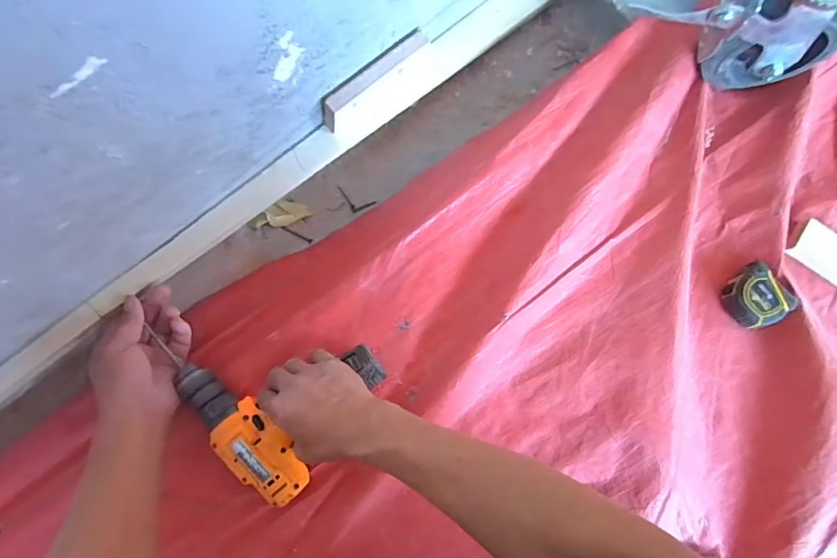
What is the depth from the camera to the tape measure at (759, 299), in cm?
58.0
